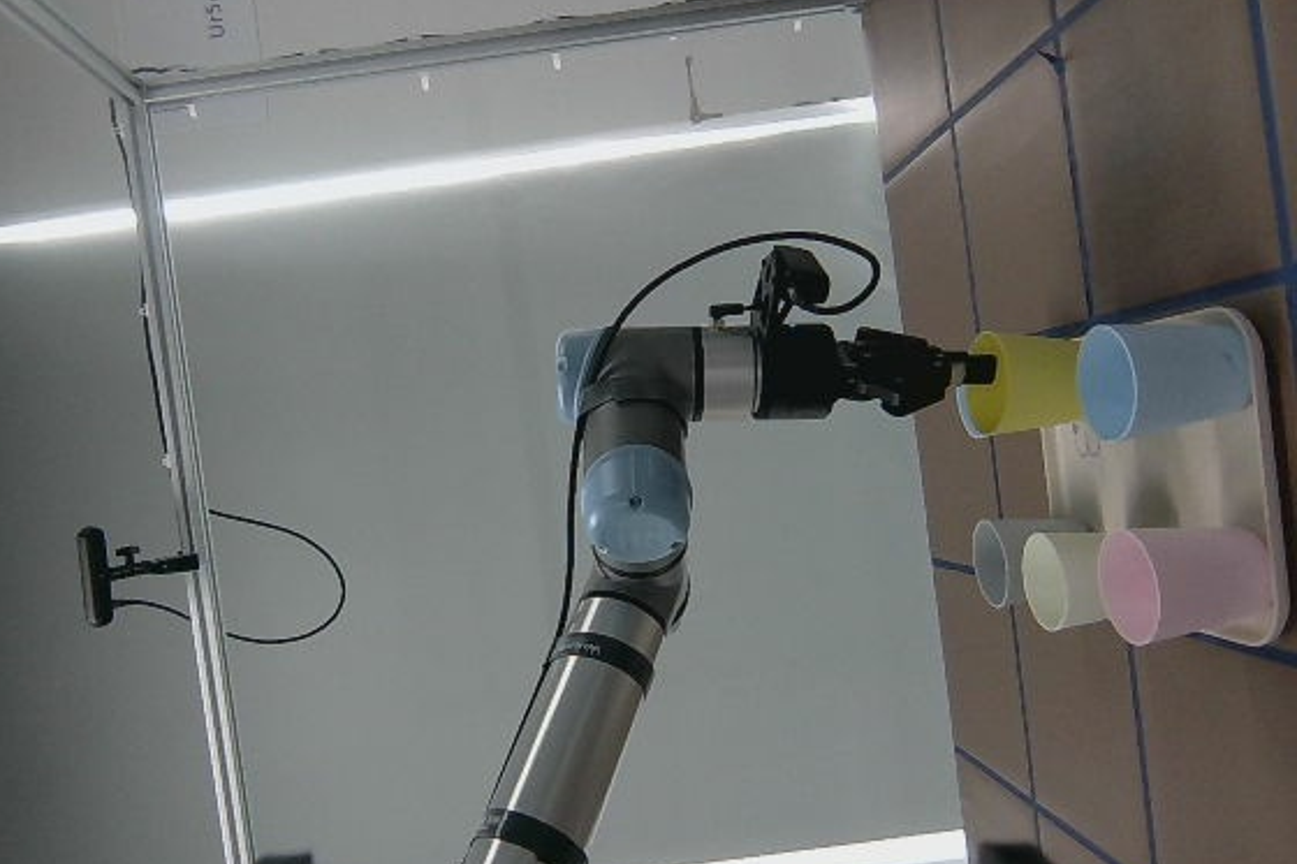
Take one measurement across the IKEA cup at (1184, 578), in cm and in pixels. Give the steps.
Actual size ≈ 6.5 cm
Endpoints: (1179, 529), (1191, 630)
Size in pixels = √((1191 - 1179)² + (630 - 529)²) = 102 px
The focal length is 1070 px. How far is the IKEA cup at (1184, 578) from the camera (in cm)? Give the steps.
Distance from the camera = focal length · actual size / size in pixels = 1070 · 6.5 / 102 = 68.2 cm
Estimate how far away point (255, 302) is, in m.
2.213
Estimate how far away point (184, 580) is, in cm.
149.6
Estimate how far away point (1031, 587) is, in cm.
86.2
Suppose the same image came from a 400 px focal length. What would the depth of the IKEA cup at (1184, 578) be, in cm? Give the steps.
Distance from the camera = focal length · actual size / size in pixels = 400 · 6.5 / 102 = 25.5 cm
